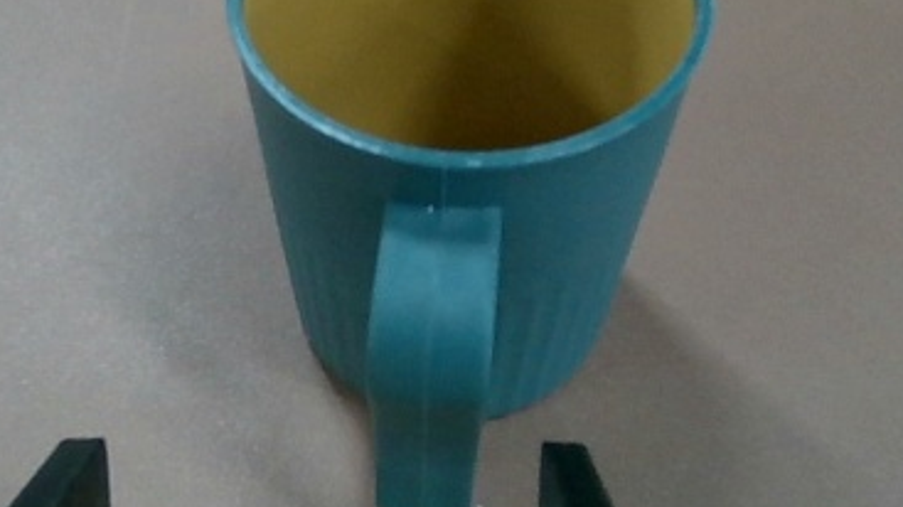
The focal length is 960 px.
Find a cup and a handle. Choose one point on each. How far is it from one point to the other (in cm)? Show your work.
Cup: pixel (468, 20), depth ≈ 21.9 cm
Handle: pixel (436, 271), depth ≈ 13.8 cm
Difference in the image plane ≈ 4.9 cm
Depth difference = 21.9 − 13.8 = 8.1 cm
Total distance = √(difference in the image plane² + depth difference²) = √(4.9² + 8.1²) = 9.5 cm
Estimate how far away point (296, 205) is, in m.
0.166
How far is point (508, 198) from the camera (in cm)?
14.2
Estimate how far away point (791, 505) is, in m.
0.199
